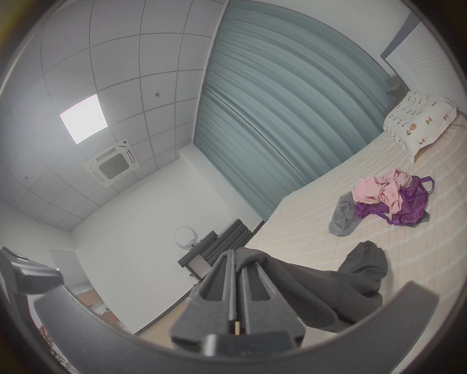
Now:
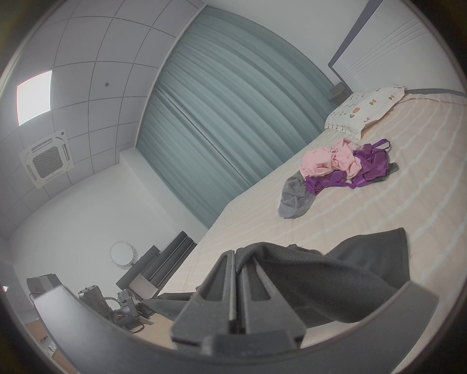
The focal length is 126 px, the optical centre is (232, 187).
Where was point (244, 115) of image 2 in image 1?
[299, 110]
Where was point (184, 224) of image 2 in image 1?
[240, 213]
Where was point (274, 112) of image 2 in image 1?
[330, 106]
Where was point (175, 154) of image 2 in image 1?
[231, 149]
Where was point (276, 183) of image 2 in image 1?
[331, 190]
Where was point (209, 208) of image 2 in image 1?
[264, 199]
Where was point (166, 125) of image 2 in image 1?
[220, 122]
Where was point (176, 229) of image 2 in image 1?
[233, 216]
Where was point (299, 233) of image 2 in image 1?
[340, 251]
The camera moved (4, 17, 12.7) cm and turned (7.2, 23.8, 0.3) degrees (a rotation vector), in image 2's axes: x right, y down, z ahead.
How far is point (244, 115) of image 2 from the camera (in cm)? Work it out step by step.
Same point in image 1: (299, 110)
Lens distortion: too large to triangulate
Depth ≈ 148.4 cm
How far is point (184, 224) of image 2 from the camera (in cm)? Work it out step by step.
Same point in image 1: (240, 213)
Lens distortion: small
Without the rotation = (240, 213) rotated by (-7.2, -23.8, -0.3) degrees = (185, 233)
Disparity in y = 233 − 224 = 9 px, too small to triangulate
Depth ≈ 258.9 cm
